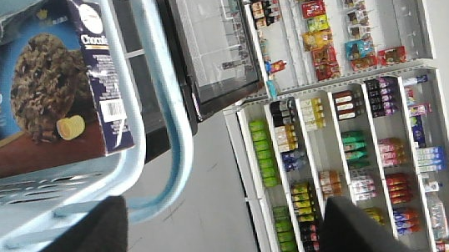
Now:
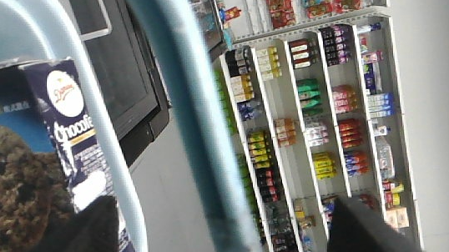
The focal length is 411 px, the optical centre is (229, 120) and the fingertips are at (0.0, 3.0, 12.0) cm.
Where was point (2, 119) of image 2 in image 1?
[51, 30]
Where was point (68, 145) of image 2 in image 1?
[89, 47]
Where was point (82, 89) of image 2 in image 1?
[103, 22]
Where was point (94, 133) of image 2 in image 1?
[108, 49]
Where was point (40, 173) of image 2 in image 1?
[71, 65]
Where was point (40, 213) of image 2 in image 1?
[69, 93]
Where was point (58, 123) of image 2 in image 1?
[84, 33]
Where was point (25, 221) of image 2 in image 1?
[60, 99]
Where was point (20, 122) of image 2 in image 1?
[62, 31]
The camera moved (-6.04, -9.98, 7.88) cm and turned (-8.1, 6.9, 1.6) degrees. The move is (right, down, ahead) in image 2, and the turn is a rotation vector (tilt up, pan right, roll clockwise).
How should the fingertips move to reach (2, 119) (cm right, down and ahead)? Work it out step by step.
Match in image 1: (51, 30)
Lens distortion: small
Corrected for the turn = (51, 30) rotated by (8.1, -6.9, -1.6) degrees = (-25, -35)
Parallax in y = -35 - 119 = -154 px
Pixels from centre = -35 - 120 = -155 px
Depth = (focal length * move down - pixels from centre * move ahead) / parallax = (411 * (-9.98) - (-155) * 7.88) / (-154) = (-4101.78 - (-1221.4)) / (-154) = -2880.38 / (-154) = 18.7 cm
Right of the camera = (x - centre x) * depth / focal length = (2 - 229) * 18.7 / 411 = -10.3 cm
Down from the camera = (y - centre y) * depth / focal length = (119 - 120) * 18.7 / 411 = 0.0 cm
From the fingertips = (right, down, depth) - fingertips = (-10.3, 0.0, 18.7) - (0.0, 3.0, 12.0) = (-10.3, -3.0, 6.7) cm
Between the fingers? no
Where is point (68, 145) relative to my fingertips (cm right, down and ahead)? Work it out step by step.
Match in image 1: (89, 47)
Lens distortion: small
Corrected for the turn = (89, 47) rotated by (8.1, -6.9, -1.6) degrees = (22, -15)
Parallax in y = -15 - 145 = -160 px
Pixels from centre = -15 - 120 = -135 px
Depth = (focal length * move down - pixels from centre * move ahead) / parallax = (411 * (-9.98) - (-135) * 7.88) / (-160) = (-4101.78 - (-1063.8)) / (-160) = -3037.98 / (-160) = 19.0 cm
Right of the camera = (x - centre x) * depth / focal length = (68 - 229) * 19.0 / 411 = -7.4 cm
Down from the camera = (y - centre y) * depth / focal length = (145 - 120) * 19.0 / 411 = 1.2 cm
From the fingertips = (right, down, depth) - fingertips = (-7.4, 1.2, 19.0) - (0.0, 3.0, 12.0) = (-7.4, -1.8, 7.0) cm
Between the fingers? no
